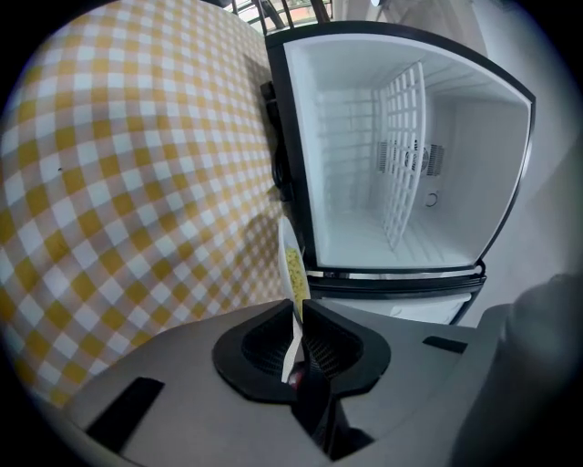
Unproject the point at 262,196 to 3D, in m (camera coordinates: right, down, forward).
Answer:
(-0.040, -0.046, 0.174)

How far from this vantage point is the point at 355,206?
40.5 centimetres

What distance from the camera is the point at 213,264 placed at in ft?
0.338

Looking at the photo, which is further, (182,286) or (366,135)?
(366,135)

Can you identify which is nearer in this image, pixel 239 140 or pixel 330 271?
pixel 239 140

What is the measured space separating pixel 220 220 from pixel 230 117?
0.107 m

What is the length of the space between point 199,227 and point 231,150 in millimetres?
82

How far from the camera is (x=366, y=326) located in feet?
0.197

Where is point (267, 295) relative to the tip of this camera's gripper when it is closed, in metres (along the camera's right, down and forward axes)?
(-0.045, 0.035, 0.072)

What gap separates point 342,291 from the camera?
0.836ft

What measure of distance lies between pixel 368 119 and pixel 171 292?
43.9 centimetres

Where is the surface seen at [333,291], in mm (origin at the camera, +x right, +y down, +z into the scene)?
(81, 120, 260)

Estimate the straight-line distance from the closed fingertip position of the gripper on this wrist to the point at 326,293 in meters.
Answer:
0.182

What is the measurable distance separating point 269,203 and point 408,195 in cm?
24.2

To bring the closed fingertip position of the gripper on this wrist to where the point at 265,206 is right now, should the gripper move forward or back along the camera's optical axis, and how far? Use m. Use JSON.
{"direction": "forward", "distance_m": 0.070}

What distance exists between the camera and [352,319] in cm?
6.9

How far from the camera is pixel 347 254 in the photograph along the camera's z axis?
301 millimetres

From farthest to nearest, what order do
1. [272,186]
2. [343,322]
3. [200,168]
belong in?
[272,186] > [200,168] > [343,322]

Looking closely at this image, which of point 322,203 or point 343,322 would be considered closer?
point 343,322

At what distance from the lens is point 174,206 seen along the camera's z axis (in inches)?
2.82

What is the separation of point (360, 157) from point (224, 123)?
1.088 feet

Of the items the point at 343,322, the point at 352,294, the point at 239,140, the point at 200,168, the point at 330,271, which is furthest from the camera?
the point at 330,271

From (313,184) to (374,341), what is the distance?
193 millimetres

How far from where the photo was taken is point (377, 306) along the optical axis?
24.6 cm

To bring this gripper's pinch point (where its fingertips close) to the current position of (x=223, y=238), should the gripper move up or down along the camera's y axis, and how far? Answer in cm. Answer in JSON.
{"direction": "up", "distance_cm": 4.8}

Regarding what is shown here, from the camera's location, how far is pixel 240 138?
0.417 feet

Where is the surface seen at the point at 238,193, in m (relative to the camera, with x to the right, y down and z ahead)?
(-0.056, -0.038, 0.131)
